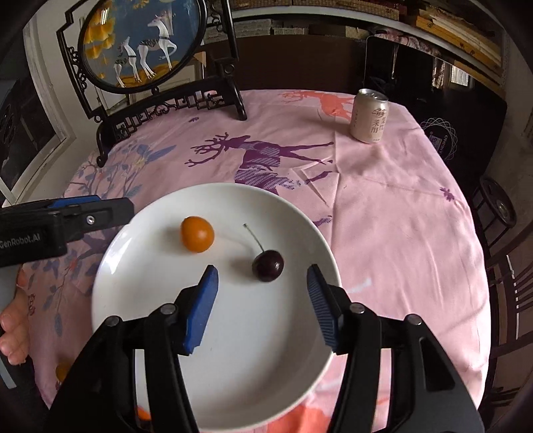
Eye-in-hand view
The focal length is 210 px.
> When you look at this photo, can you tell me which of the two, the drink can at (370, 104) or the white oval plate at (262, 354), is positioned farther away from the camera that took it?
drink can
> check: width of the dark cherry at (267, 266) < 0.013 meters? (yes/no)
No.
